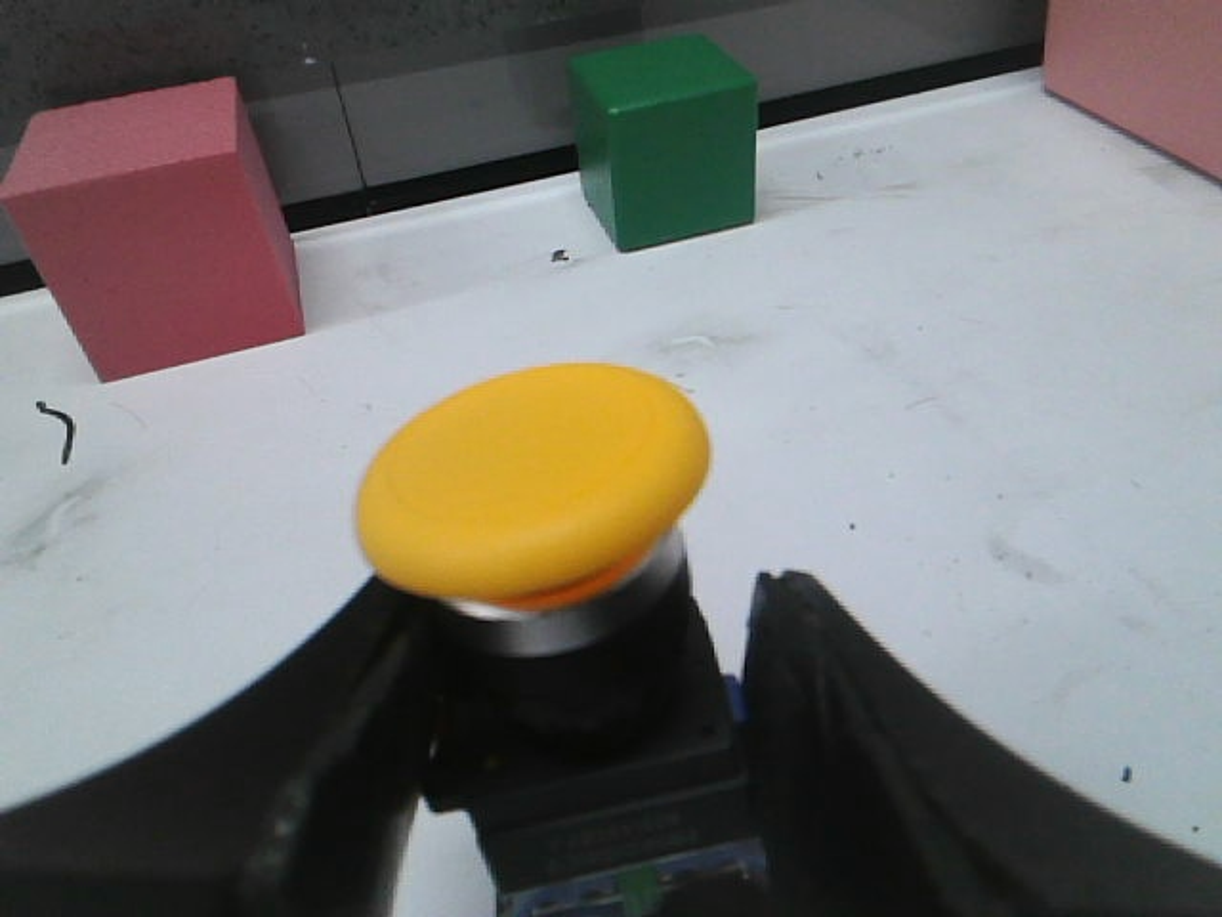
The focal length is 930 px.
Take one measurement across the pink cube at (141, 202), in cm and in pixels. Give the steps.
True size ≈ 8.1 cm
Opposite edges: (116, 98), (180, 363)
Apparent size = √((180 − 116)² + (363 − 98)²) = 273 px
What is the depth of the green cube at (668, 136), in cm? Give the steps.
True size ≈ 6.3 cm
Opposite edges: (653, 43), (685, 235)
Apparent size = √((685 − 653)² + (235 − 43)²) = 195 px
Depth = focal length × true size ÷ apparent size = 930 × 6.3 ÷ 195 = 30.0 cm
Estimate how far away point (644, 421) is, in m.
0.10
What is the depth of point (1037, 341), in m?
0.26
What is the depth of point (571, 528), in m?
0.09
